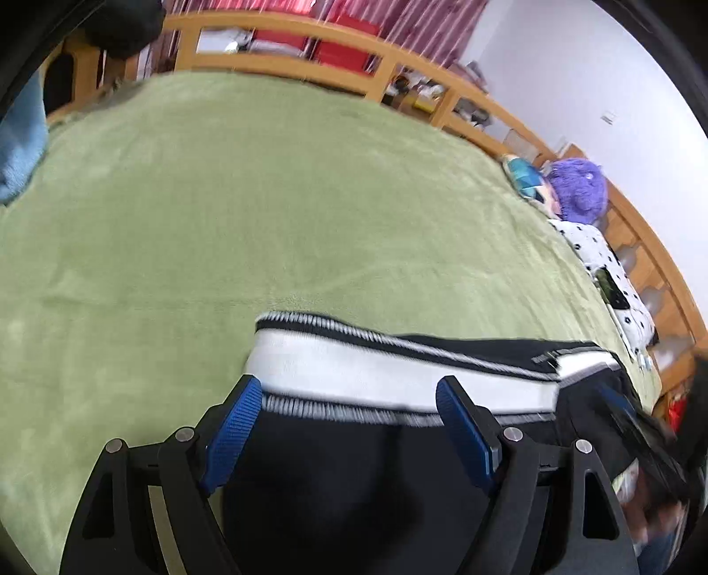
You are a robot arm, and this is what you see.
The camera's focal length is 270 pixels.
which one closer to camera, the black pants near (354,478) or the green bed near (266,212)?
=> black pants
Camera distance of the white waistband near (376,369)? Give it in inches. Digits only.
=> 5.7
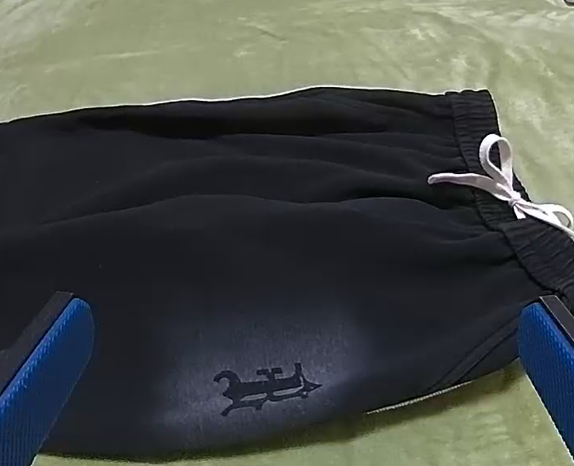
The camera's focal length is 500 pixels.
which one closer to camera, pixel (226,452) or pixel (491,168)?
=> pixel (226,452)
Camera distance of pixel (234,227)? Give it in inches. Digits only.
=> 15.1
